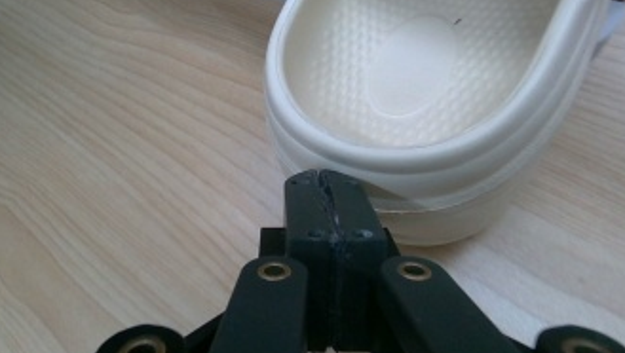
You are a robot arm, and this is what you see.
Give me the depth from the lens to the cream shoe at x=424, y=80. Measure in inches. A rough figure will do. 5
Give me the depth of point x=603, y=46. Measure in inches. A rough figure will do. 7
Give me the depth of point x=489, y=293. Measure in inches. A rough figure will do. 5
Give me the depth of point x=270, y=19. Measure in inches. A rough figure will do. 8
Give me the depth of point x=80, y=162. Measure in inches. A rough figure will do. 7
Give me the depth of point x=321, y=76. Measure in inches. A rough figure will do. 6
